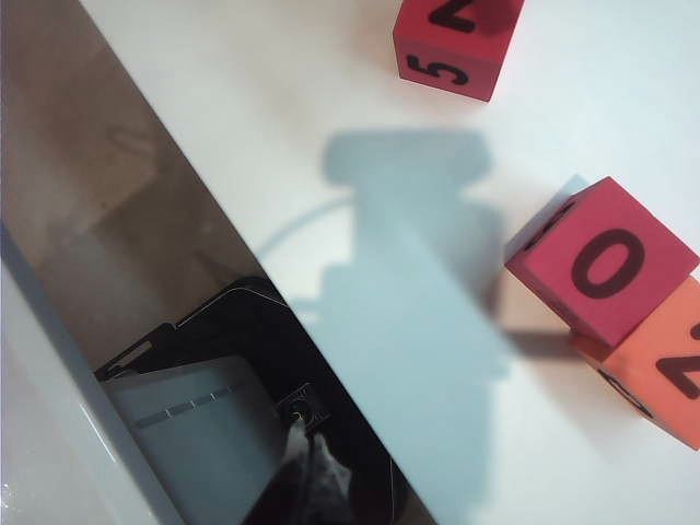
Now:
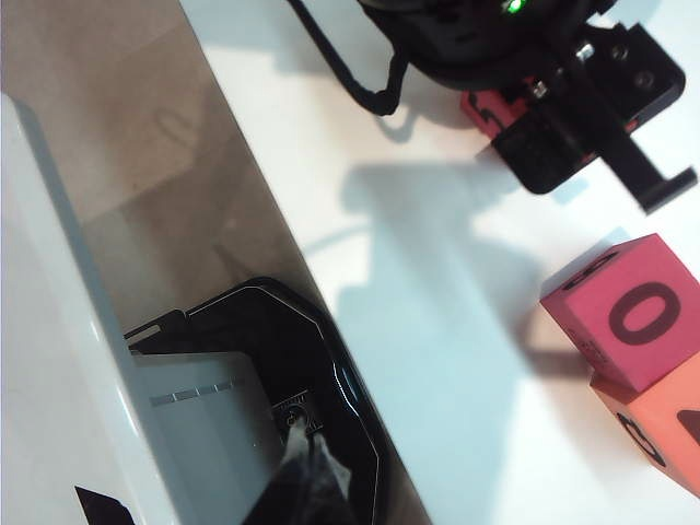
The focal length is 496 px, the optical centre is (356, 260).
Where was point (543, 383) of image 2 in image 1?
[520, 349]
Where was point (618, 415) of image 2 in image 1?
[600, 372]
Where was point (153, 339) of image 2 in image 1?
[146, 357]
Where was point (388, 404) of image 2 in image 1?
[366, 394]
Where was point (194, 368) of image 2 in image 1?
[186, 380]
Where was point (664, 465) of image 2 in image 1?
[652, 416]
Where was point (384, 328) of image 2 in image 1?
[350, 318]
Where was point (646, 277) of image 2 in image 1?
[606, 224]
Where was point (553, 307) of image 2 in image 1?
[519, 270]
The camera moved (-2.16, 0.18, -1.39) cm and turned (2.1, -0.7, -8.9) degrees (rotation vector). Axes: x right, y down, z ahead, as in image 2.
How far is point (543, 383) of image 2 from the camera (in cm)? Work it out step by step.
Same point in image 1: (520, 349)
Lens distortion: small
Without the rotation = (520, 349) rotated by (-2.1, 0.7, 8.9) degrees = (511, 393)
Parallax in x = 511 - 543 = -32 px
Pixels from centre = 511 - 356 = 155 px
Depth = (focal length * move right - pixels from centre * move ahead) / parallax = (496 * (-2.16) - 155 * (-1.39)) / (-32) = (-1071.36 - (-215.45)) / (-32) = -855.91 / (-32) = 26.7 cm
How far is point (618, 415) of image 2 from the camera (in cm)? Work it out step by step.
Same point in image 1: (600, 372)
Lens distortion: small
Without the rotation = (600, 372) rotated by (-2.1, 0.7, 8.9) degrees = (588, 430)
Parallax in x = 588 - 618 = -30 px
Pixels from centre = 588 - 356 = 232 px
Depth = (focal length * move right - pixels from centre * move ahead) / parallax = (496 * (-2.16) - 232 * (-1.39)) / (-30) = (-1071.36 - (-322.48)) / (-30) = -748.88 / (-30) = 25.0 cm
